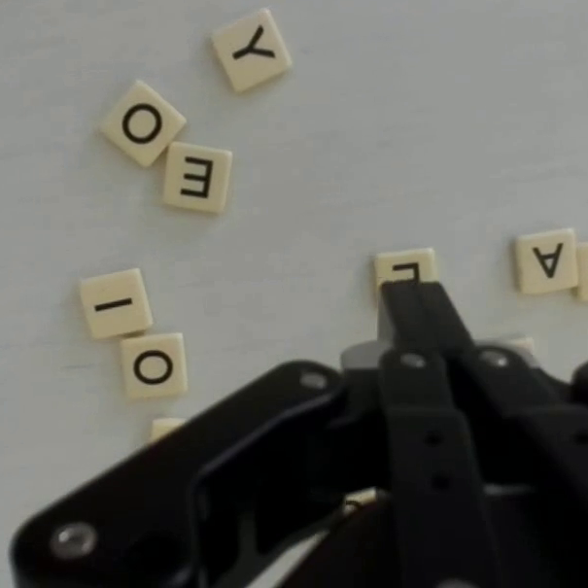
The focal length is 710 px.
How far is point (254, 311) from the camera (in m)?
0.220
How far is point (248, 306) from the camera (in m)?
0.219
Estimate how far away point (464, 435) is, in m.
0.099
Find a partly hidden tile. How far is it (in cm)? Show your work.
Pixel: (406, 257)
Edge pixels: (372, 274), (436, 263)
Apparent span = sqrt((436 - 372)^2 + (274 - 263)^2) = 65 px
Physical span: about 2.0 cm
Distance = focal length * physical span / apparent span = 710 * 2.0 / 65 = 21.8 cm
